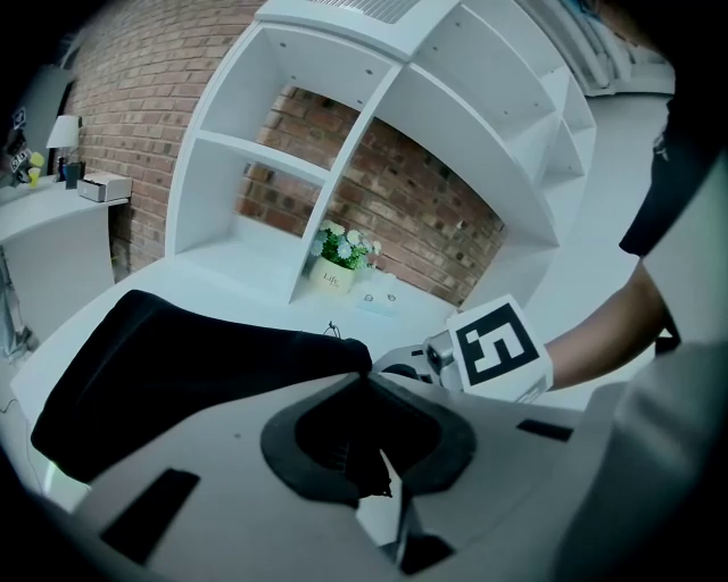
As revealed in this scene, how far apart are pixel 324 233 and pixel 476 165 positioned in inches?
18.06

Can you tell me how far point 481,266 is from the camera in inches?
29.16

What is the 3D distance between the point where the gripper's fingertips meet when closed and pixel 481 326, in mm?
88

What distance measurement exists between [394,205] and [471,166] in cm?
27.6

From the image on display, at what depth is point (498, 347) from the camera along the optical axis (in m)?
0.097

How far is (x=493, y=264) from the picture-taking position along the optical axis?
0.648 m

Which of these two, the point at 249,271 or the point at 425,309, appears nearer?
the point at 249,271

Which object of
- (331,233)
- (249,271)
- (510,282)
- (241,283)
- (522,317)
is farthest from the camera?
(510,282)

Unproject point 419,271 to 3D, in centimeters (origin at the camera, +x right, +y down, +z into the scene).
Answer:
(23.5, -7.7, 70.0)

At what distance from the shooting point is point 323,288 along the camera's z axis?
1.488 feet

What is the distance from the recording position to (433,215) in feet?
1.949

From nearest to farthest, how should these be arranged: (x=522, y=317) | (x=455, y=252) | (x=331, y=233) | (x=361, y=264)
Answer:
(x=522, y=317)
(x=331, y=233)
(x=361, y=264)
(x=455, y=252)

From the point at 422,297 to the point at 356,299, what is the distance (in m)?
0.318

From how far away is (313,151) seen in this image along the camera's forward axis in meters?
0.439

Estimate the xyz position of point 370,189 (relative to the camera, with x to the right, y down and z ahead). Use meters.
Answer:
(0.023, -0.335, 0.523)

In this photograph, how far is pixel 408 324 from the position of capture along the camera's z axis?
523 mm

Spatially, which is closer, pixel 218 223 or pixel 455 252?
pixel 218 223

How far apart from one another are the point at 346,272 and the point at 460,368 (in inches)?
14.89

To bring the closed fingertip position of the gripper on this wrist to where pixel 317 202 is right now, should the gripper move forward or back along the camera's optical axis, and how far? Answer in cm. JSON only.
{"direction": "forward", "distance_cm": 14.6}

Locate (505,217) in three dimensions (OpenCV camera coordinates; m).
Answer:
(0.561, -0.284, 0.532)

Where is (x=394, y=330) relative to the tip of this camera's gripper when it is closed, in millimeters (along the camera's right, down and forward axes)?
(76, 59, 347)

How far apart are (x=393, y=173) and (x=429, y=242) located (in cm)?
29.6

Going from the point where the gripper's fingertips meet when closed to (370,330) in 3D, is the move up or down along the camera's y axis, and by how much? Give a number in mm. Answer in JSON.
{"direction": "down", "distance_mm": 45}

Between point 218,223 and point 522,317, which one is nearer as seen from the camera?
point 522,317

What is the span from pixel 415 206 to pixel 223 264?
2.008ft

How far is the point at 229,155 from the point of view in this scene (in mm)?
270

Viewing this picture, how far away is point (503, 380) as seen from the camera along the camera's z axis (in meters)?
0.083
